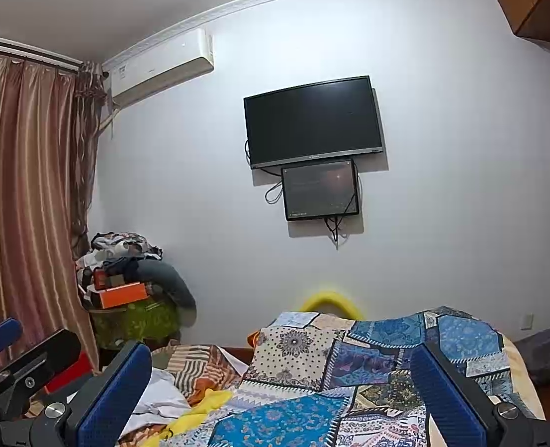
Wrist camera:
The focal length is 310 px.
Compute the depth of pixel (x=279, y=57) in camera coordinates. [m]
1.72 m
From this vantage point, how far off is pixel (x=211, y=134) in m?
1.87 m
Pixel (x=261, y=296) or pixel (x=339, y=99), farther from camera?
pixel (x=261, y=296)
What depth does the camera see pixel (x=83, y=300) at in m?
1.62 m
